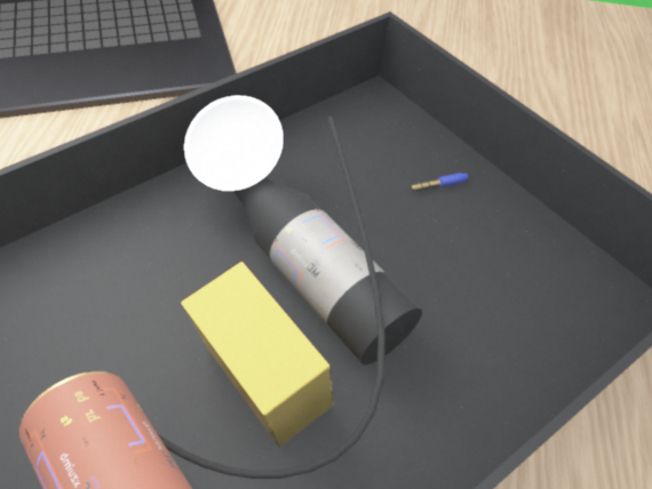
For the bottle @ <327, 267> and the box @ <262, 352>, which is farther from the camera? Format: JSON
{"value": "bottle"}
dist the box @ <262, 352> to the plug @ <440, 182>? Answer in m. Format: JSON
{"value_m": 0.290}
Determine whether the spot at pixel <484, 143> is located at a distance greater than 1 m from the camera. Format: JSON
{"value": false}
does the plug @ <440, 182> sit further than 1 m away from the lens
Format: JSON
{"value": false}
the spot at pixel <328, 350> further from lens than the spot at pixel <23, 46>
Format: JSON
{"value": false}
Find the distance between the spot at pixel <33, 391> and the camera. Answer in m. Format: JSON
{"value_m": 0.409}
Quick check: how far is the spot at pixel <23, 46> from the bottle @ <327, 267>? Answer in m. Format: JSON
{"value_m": 0.471}
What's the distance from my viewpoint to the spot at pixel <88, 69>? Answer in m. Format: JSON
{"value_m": 0.631}
